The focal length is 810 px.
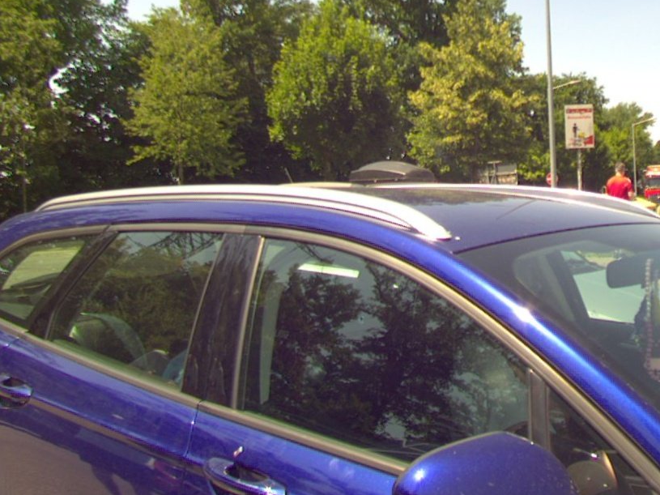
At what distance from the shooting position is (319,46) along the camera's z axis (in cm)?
3511

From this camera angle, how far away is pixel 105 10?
44.4 m

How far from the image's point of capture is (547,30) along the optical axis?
2594 cm

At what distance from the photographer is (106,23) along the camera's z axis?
4338 cm

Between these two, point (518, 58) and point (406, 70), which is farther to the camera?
point (406, 70)

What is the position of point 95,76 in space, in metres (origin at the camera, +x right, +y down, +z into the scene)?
(-11.99, -8.64, 43.02)

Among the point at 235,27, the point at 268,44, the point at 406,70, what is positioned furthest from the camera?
the point at 406,70

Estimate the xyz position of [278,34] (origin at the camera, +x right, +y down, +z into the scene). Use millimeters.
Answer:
(-3029, -12528, 48758)

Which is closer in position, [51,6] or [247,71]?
[51,6]

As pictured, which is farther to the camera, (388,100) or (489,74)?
(388,100)

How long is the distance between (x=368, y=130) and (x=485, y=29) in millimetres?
10846

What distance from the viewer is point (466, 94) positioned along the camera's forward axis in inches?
942

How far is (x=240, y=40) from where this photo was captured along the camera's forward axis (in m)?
43.8

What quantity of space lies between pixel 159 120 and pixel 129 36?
1723 centimetres

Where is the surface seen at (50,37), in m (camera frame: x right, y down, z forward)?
(-10.66, -7.92, 32.23)

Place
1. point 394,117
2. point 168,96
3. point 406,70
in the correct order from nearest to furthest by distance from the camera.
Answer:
point 168,96 → point 394,117 → point 406,70

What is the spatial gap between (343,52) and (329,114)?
3.07 metres

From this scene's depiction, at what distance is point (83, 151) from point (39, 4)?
670 cm

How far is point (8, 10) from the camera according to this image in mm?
31253

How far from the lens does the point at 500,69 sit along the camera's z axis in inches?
975

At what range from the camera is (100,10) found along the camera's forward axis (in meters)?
44.0

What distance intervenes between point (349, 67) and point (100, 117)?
15.0 meters

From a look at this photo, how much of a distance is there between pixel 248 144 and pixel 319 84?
1757cm
